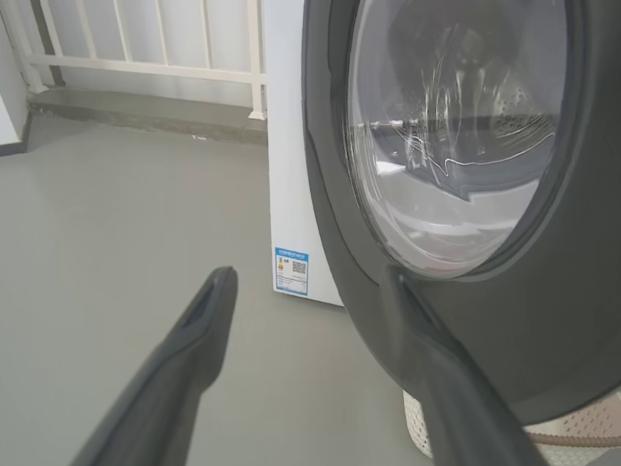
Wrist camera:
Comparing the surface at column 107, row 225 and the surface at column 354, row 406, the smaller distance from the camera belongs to the surface at column 354, row 406.
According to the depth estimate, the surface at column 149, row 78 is 68.9 in from the camera.
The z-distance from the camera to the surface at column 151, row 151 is 59.6 in.
